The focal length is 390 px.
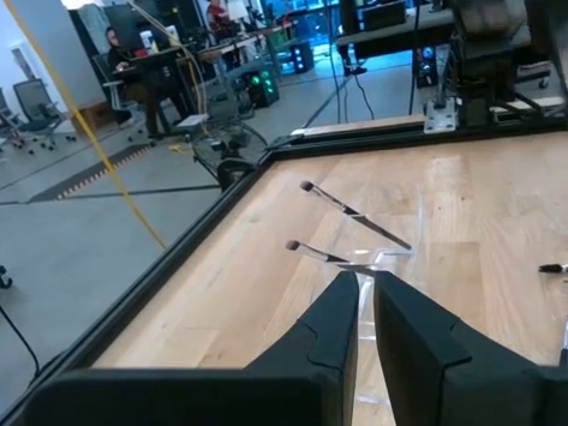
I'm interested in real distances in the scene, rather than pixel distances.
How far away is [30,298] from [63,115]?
3847 millimetres

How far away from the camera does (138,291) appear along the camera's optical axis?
0.445 metres

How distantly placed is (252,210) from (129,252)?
6.609ft

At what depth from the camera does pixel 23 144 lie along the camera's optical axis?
5.442 m

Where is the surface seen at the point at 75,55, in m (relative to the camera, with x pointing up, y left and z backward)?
(1.897, 2.502, -4.942)

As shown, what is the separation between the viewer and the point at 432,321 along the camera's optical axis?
71 millimetres

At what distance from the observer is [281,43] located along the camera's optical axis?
4.773 metres

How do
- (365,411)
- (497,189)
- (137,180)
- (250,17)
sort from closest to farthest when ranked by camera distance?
(365,411), (497,189), (137,180), (250,17)

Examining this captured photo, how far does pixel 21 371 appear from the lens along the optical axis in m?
1.697

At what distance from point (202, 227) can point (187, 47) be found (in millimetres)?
4014

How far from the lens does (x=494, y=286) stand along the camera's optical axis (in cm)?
32.0

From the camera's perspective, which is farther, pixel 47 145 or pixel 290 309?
pixel 47 145

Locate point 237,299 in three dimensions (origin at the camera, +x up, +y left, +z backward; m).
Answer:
(-0.089, 0.047, -0.406)

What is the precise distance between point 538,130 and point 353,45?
645 mm

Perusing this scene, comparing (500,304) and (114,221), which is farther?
(114,221)

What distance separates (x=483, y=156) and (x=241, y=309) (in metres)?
0.399

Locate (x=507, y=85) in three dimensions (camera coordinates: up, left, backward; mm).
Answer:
(199, -347, -572)

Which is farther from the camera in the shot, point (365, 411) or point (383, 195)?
point (383, 195)

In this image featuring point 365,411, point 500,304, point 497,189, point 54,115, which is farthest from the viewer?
point 54,115

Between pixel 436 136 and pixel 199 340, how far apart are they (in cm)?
47.5

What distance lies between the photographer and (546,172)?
1.484 ft

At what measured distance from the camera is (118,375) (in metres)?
0.037

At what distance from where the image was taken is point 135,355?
37.4 centimetres
